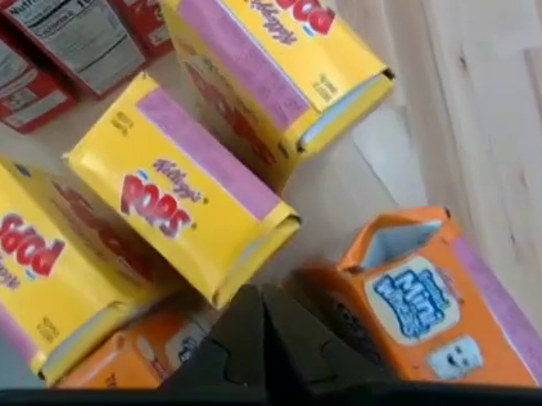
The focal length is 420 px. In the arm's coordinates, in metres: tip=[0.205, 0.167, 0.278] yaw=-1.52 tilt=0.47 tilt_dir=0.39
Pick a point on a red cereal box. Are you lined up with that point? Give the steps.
Red cereal box: at (76, 30)
Spot straight below the gripper: (276, 277)
Gap right in the picture ≈ -0.087 m
Gap up in the picture ≈ 0.119 m
Picture right, in the arm's axes = (cos(yaw), sin(yaw)) = (cos(-1.52), sin(-1.52)) = (0.051, -0.999)
Picture up, in the arm's axes = (-sin(yaw), cos(yaw)) = (0.999, 0.051)
Move = gap right × picture right + gap up × picture up = -0.087 × (0.051, -0.999) + 0.119 × (0.999, 0.051) = (0.114, 0.093) m
Target = tip + move = (0.205, 0.167) + (0.114, 0.093) = (0.319, 0.260) m
Length of the move = √(0.114² + 0.093²) = 0.147 m
Lined up (within 0.02 m)? 0.147 ≥ 0.02, so no
